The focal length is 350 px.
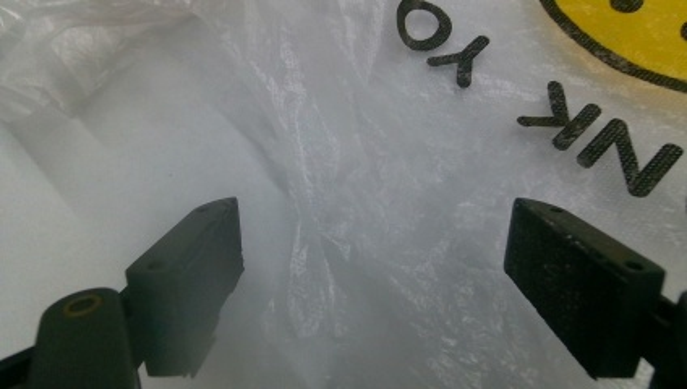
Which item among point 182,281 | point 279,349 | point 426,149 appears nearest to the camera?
point 182,281

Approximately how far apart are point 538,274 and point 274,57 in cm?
13.6

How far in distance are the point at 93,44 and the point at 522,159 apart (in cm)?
20.1

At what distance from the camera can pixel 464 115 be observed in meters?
0.142

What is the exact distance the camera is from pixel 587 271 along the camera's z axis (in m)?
0.071

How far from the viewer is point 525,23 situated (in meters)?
0.154

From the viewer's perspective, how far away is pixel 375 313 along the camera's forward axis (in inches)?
4.61

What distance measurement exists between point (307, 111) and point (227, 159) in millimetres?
38

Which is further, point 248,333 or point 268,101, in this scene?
point 268,101

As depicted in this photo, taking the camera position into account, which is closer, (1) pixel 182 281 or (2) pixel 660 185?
(1) pixel 182 281

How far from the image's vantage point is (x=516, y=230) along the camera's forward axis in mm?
92

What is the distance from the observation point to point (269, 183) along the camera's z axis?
136 mm

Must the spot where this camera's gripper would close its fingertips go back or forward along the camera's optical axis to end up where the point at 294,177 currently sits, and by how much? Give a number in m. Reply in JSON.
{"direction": "forward", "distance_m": 0.025}

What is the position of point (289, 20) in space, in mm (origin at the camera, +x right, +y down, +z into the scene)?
(-25, -82, 166)

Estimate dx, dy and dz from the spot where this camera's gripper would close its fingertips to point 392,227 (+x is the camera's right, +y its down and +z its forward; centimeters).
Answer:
(0.9, 0.6, 1.6)

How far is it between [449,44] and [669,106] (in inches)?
3.37

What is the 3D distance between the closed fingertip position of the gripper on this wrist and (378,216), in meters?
0.018

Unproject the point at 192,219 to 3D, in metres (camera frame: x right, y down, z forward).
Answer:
(-0.036, 0.006, 0.084)

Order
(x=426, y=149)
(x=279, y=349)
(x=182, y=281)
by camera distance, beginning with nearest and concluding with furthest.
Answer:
(x=182, y=281) → (x=279, y=349) → (x=426, y=149)

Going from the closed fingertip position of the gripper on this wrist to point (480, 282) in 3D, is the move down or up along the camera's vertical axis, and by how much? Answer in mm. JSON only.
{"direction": "down", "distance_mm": 23}

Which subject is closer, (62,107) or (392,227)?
(392,227)

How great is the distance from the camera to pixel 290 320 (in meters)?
0.117

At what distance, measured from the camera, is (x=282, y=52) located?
160 mm

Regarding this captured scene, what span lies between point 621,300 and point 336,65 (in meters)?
0.131

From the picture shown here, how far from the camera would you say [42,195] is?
5.44 inches

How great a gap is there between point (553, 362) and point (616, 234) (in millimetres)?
48

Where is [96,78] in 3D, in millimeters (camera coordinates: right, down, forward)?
(-113, -53, 161)
